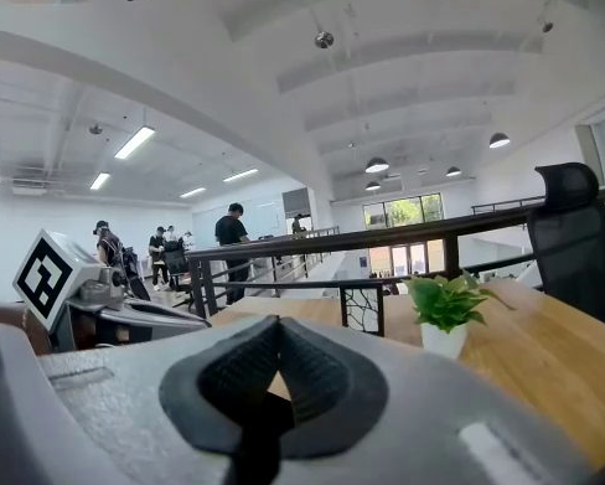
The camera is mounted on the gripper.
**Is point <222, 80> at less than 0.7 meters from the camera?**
no

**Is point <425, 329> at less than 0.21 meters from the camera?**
no

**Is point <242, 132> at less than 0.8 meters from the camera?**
no

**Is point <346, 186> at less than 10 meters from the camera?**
yes

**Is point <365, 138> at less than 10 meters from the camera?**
yes

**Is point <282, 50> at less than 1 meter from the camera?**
no

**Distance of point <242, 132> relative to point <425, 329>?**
2.21 meters

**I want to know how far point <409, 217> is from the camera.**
5.94 meters

